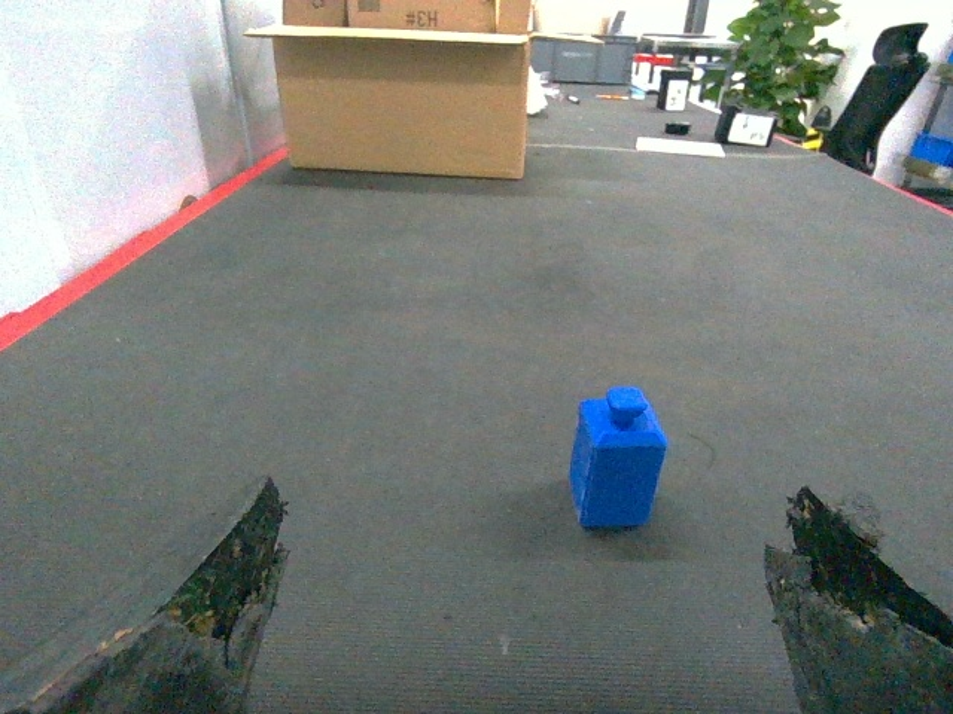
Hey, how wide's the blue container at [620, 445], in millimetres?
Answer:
A grasp on the blue container at [620, 445] requires a jaw opening of about 60 millimetres.
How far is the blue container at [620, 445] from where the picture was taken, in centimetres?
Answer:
Along the camera's viewing axis, the blue container at [620, 445] is 35.6 centimetres out.
